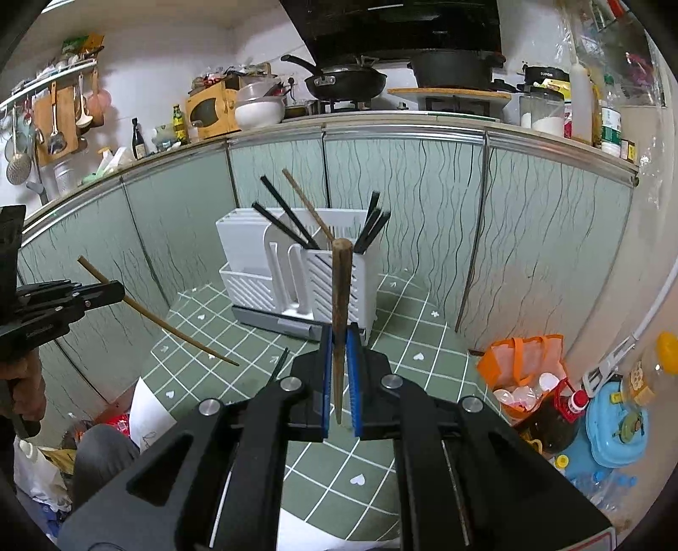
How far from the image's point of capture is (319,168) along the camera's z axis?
2.452 ft

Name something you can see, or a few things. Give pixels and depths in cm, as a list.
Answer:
- wooden chopstick (340, 314): 10.9 cm

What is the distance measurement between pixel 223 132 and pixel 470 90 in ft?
3.544

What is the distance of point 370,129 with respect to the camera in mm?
611

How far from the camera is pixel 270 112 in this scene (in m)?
0.771

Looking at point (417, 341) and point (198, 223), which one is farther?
point (198, 223)

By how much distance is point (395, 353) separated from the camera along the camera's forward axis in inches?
14.59

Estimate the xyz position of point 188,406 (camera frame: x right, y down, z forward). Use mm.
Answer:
(-214, 196, 296)

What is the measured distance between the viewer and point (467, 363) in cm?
33.3

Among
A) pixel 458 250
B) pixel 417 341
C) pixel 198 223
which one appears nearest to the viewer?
pixel 417 341

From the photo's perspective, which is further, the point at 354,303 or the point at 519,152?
the point at 519,152

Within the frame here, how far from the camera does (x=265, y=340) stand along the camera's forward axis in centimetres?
40.9

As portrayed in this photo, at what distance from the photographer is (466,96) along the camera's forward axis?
597 millimetres

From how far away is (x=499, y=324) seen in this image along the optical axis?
67.0 cm

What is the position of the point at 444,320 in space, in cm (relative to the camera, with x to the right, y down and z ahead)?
(18.6, 8.4, 41.5)

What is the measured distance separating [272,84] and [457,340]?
3.192 ft

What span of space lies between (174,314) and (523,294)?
0.871 meters

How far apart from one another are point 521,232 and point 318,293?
52.7 centimetres
